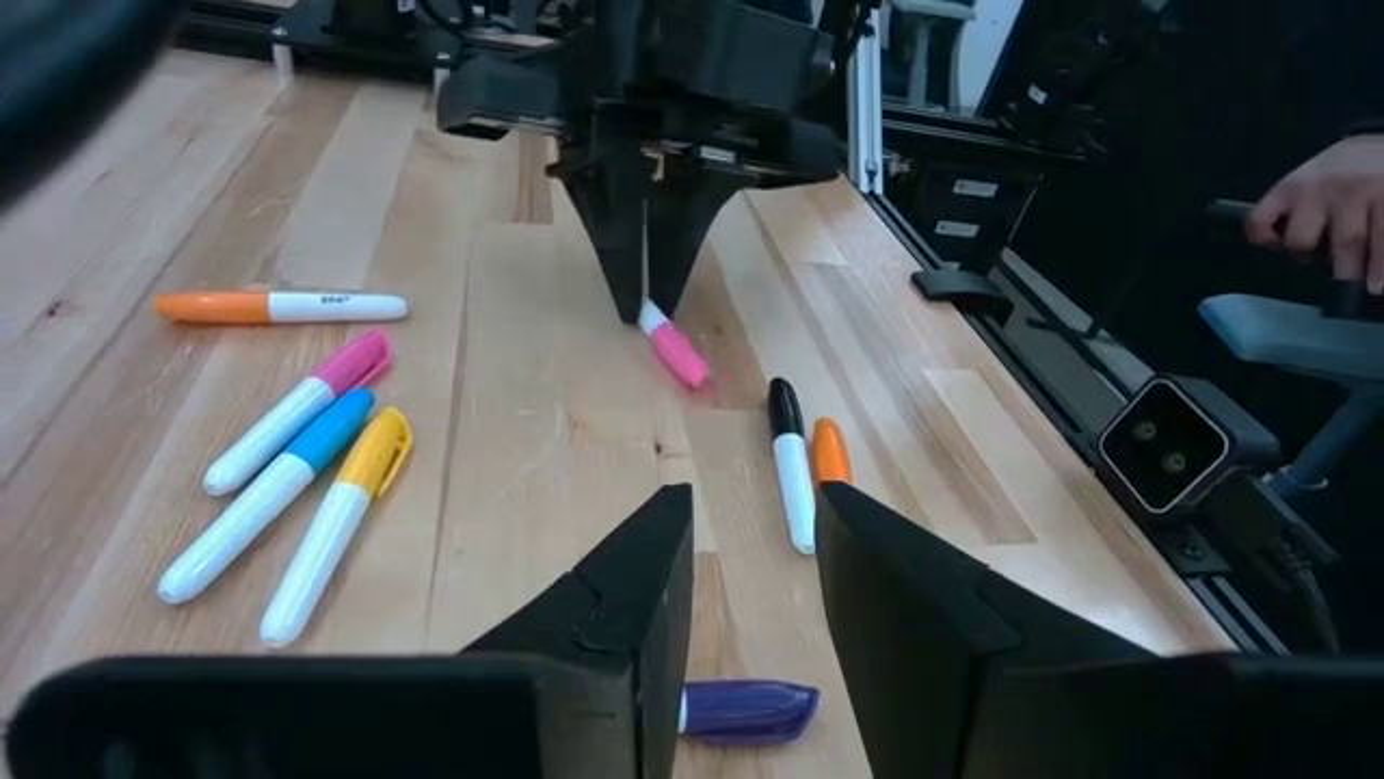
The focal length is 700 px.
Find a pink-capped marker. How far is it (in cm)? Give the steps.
Location: (362, 358)
Opposite edges: (204, 487), (389, 338)
Span in pixels = √((389 − 204)² + (487 − 338)²) = 238 px
True span ≈ 8.5 cm
Depth = focal length × true span / span in pixels = 700 × 8.5 / 238 = 25.0 cm
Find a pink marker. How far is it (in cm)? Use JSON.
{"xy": [680, 355], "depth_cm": 30.4}
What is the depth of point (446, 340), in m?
0.294
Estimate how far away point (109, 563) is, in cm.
18.9
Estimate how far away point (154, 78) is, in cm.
43.7
